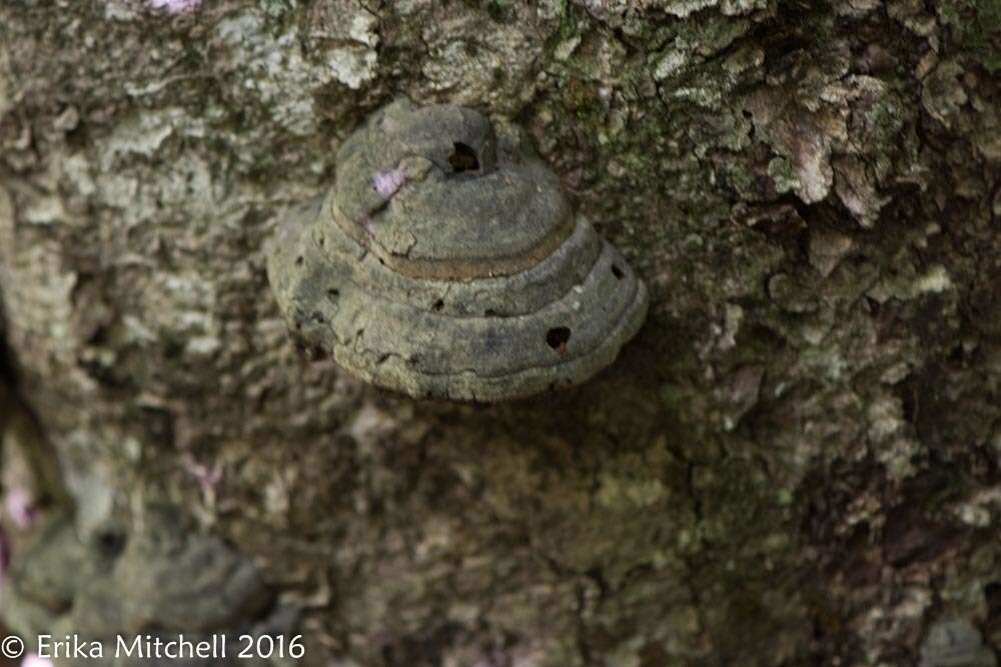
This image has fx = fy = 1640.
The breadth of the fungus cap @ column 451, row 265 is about 11 cm.
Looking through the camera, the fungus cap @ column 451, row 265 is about 50 cm away.
